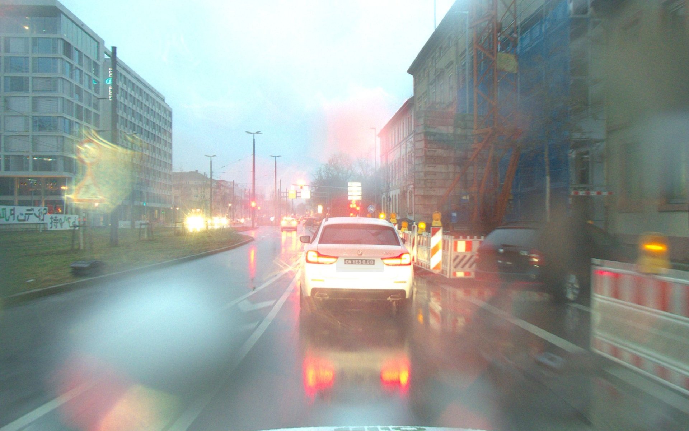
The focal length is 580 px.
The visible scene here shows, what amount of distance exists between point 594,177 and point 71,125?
16065 mm

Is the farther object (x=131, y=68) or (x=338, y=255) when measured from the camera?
(x=131, y=68)

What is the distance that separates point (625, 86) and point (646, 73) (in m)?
1.34

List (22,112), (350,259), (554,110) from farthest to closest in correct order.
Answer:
(554,110)
(22,112)
(350,259)

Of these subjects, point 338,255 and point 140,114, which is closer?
point 338,255

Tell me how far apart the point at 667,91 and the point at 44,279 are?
17362 millimetres

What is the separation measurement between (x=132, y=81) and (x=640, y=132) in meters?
15.3

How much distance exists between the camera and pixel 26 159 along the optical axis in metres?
12.2

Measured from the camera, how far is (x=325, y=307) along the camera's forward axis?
8.13m

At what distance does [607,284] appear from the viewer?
20.4 feet

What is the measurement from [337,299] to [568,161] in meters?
14.3

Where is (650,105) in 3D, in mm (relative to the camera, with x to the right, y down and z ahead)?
(9368, -3152, 18058)

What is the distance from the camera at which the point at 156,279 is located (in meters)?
13.0

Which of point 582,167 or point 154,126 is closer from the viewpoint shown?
point 154,126

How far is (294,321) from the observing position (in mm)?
8193

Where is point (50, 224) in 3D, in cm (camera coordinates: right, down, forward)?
(-643, 26, 1243)

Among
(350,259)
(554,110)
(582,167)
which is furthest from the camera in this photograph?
(582,167)

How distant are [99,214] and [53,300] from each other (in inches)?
77.1

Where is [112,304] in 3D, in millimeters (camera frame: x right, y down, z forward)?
(-5229, 1931, 12726)

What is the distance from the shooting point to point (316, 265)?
8277 mm

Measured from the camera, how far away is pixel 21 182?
12.2m

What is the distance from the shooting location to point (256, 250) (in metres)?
8.06

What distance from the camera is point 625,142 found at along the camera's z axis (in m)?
19.5
